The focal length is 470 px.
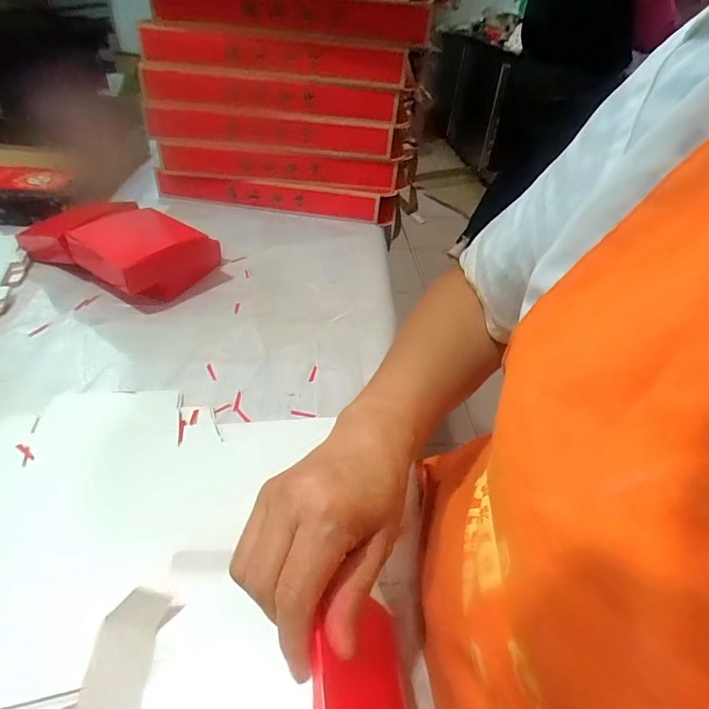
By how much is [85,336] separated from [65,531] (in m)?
0.268

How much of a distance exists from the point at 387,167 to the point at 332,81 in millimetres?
165

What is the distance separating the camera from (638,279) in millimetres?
185

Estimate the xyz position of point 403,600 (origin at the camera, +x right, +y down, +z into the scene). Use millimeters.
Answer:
(35, 177, 341)

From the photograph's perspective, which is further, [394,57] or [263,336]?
[394,57]

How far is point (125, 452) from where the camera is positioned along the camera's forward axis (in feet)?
1.418

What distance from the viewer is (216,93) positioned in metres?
0.745

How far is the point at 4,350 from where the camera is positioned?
20.49 inches

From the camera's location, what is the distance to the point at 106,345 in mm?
551

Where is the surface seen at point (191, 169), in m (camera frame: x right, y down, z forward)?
(-0.291, -0.330, 0.817)

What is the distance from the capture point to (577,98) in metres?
1.329

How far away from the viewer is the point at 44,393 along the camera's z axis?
18.94 inches

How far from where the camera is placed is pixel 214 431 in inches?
18.30

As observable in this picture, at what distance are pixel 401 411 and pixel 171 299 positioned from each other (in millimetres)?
454

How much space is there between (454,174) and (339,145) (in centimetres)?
175.5

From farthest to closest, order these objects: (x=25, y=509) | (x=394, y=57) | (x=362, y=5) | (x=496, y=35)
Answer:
(x=496, y=35), (x=394, y=57), (x=362, y=5), (x=25, y=509)

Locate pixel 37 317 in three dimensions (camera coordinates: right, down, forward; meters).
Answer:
(-0.392, -0.046, 0.571)

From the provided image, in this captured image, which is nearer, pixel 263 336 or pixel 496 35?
pixel 263 336

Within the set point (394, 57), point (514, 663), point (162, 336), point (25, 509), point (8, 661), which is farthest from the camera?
point (394, 57)

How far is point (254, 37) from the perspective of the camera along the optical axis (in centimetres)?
66.9

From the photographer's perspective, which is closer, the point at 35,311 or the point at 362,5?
the point at 35,311

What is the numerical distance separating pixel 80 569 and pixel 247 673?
0.142 metres

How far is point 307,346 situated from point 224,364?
0.342ft
